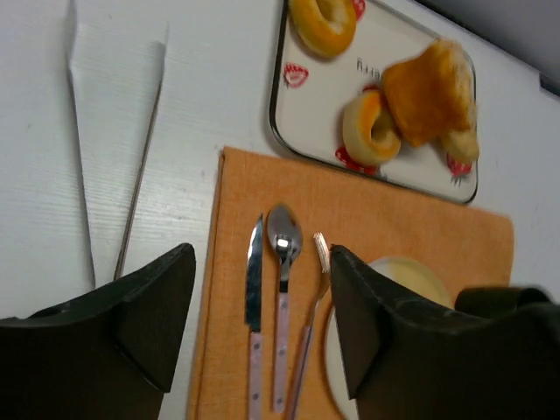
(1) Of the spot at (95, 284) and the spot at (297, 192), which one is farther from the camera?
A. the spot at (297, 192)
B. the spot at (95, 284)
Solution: A
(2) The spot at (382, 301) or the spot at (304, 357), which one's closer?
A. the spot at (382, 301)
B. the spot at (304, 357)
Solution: A
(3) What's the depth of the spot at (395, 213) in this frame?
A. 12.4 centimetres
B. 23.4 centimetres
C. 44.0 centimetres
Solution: C
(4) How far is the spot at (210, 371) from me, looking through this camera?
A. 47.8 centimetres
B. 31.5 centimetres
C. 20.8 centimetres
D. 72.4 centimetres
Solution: B
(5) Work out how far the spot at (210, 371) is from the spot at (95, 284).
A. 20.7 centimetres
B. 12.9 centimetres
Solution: B
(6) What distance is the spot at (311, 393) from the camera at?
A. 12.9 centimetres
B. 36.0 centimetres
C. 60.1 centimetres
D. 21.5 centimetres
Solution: B
